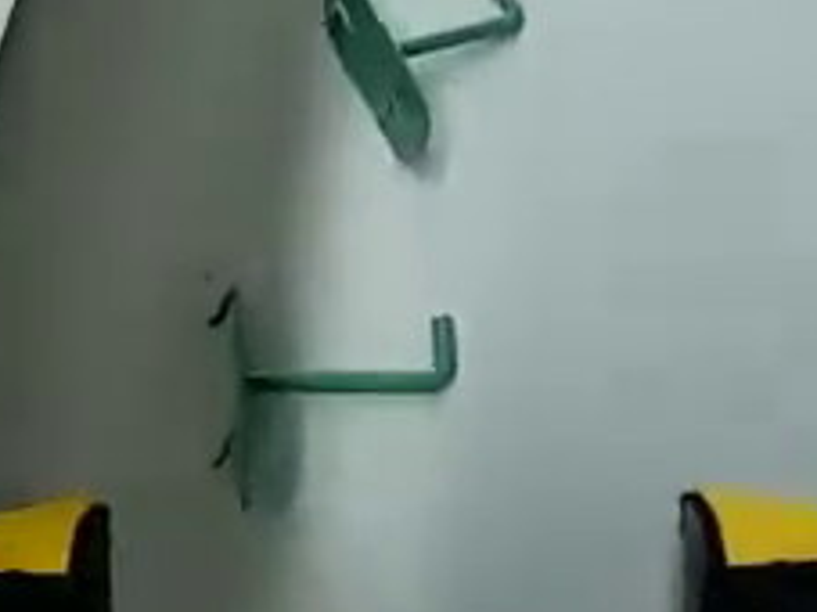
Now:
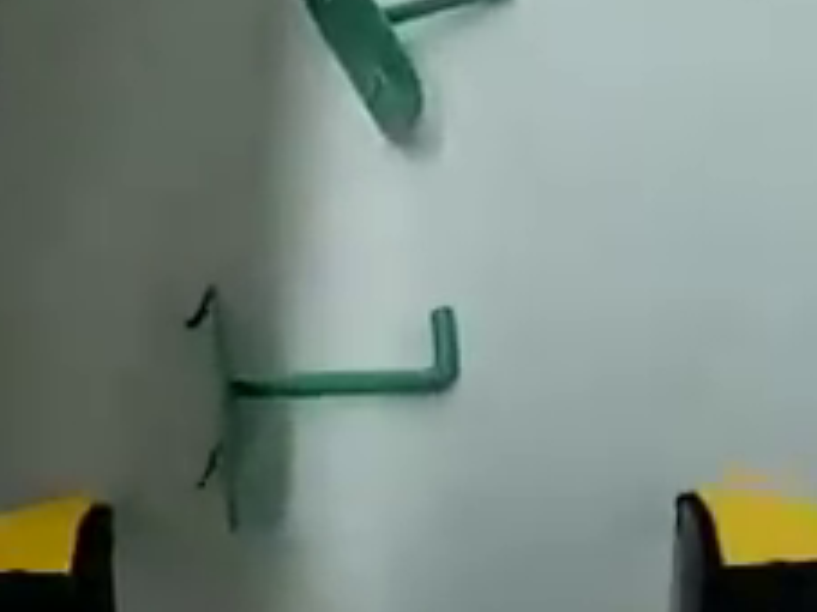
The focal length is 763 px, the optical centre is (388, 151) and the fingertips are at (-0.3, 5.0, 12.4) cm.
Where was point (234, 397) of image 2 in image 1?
[250, 391]
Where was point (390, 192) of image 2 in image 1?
[400, 209]
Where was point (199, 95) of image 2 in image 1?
[227, 116]
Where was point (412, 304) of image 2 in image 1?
[415, 311]
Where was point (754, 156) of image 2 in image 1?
[744, 183]
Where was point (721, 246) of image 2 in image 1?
[711, 266]
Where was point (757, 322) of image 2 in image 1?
[746, 338]
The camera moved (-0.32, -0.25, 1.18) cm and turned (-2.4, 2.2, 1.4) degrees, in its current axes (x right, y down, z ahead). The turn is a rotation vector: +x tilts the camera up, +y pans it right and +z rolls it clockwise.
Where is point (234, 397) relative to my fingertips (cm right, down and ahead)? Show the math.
In image 1: (250, 391)
Lens distortion: small
Without the rotation = (250, 391) rotated by (2.4, -2.2, -1.4) degrees = (227, 362)
Disparity in y = 362 - 397 = -35 px
Pixels from centre = 362 - 151 = 211 px
Depth = (focal length * move down - pixels from centre * move ahead) / disparity = (763 * (-0.25) - 211 * 1.18) / (-35) = (-190.75 - 248.98) / (-35) = -439.73 / (-35) = 12.6 cm
Right of the camera ~ -2.7 cm
Down from the camera ~ 4.3 cm
From the fingertips = (right, down, depth) - fingertips = (-2.7, 4.3, 12.6) - (-0.3, 5.0, 12.4) = (-2.4, -0.7, 0.2) cm
Would the fingertips close on that exact spot? maybe
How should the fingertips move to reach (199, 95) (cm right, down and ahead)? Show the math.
In image 1: (227, 116)
Lens distortion: small
Without the rotation = (227, 116) rotated by (2.4, -2.2, -1.4) degrees = (194, 88)
Disparity in y = 88 - 95 = -7 px, too small to triangulate
Depth ~ 14.9 cm
Right of the camera = (x - centre x) * depth / focal length = (199 - 388) * 14.9 / 763 = -3.7 cm
Down from the camera = (y - centre y) * depth / focal length = (95 - 151) * 14.9 / 763 = -1.1 cm
From the fingertips = (right, down, depth) - fingertips = (-3.7, -1.1, 14.9) - (-0.3, 5.0, 12.4) = (-3.4, -6.1, 2.5) cm
Would the fingertips close on that exact spot? no
